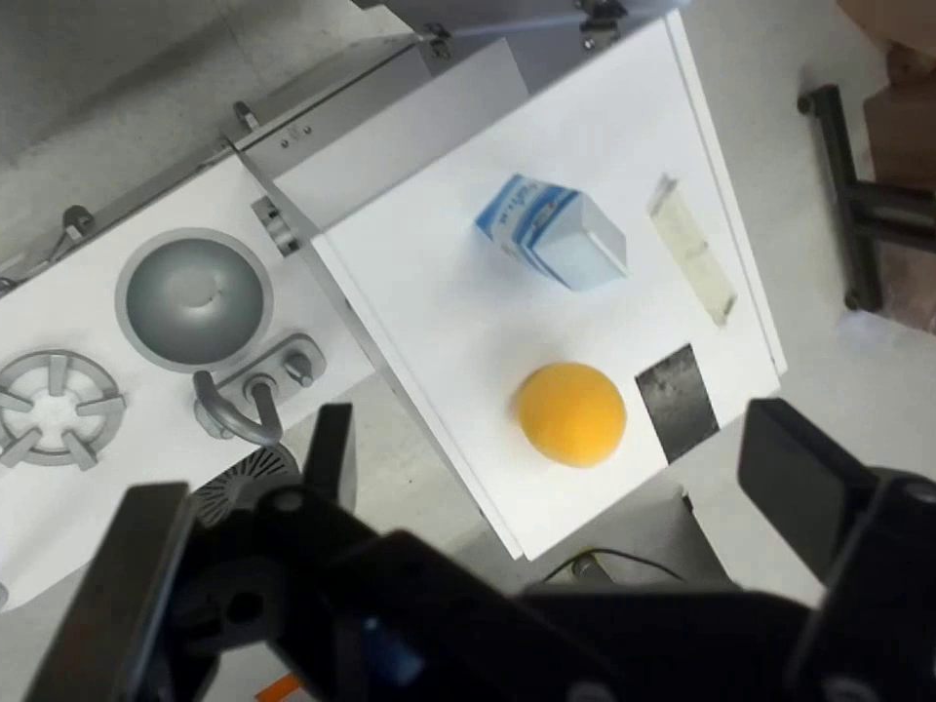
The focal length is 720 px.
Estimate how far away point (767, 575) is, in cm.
210.3
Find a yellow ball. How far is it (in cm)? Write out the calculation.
Pixel: (572, 412)
Edges: (518, 414), (625, 414)
Apparent size = 625 − 518 = 107 px
True size ≈ 6.7 cm
Distance = focal length × true size / apparent size = 720 × 6.7 / 107 = 45.1 cm
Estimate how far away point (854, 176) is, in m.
1.50
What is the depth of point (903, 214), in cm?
146.7
